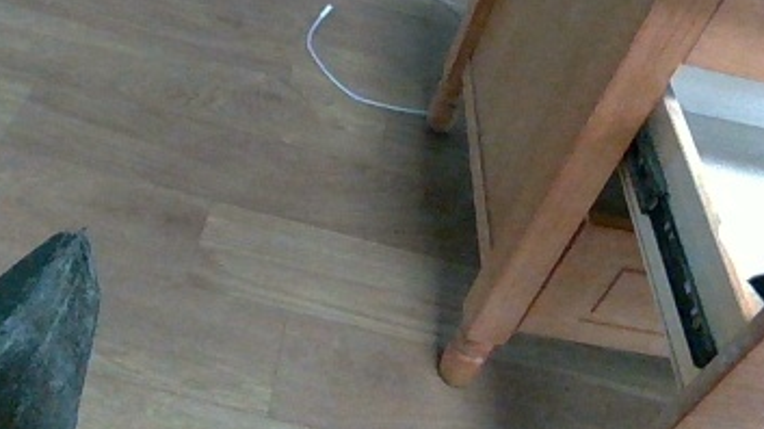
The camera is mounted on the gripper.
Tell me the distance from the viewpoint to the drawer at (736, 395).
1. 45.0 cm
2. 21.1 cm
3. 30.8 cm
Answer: 1
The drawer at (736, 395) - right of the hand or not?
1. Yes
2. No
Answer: 1
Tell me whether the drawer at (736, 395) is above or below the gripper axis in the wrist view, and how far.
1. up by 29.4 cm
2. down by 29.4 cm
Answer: 2
